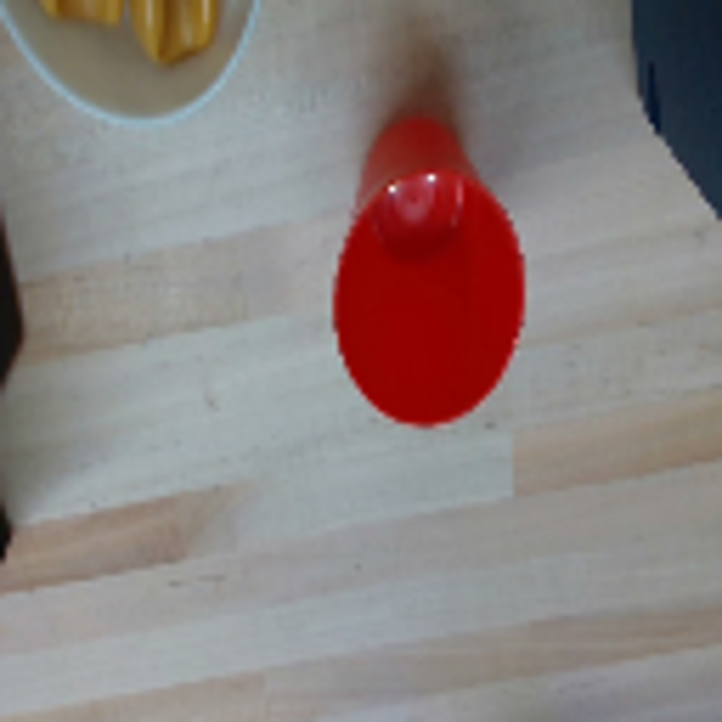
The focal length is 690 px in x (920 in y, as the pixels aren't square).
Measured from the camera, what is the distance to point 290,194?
13.43 inches

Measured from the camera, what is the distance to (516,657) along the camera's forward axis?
45.5 centimetres

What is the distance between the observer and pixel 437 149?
28.4 cm

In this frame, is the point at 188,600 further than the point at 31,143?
Yes

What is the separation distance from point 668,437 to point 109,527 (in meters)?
0.324

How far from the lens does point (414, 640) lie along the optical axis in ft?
1.477

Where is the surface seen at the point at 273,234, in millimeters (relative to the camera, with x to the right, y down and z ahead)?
(-44, -47, 349)

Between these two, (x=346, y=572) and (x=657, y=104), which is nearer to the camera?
(x=657, y=104)

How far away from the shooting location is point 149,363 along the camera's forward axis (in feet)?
1.232

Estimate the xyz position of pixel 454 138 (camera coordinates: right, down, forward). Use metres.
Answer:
(0.042, -0.075, 0.318)

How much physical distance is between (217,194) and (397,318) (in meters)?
0.100

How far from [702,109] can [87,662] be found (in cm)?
42.2

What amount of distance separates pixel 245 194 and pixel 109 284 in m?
0.081

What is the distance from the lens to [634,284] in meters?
0.359

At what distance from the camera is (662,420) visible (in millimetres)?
389

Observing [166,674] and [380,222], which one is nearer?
[380,222]

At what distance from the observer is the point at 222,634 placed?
1.469ft

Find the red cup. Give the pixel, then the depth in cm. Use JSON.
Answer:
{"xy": [431, 284], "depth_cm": 33.9}
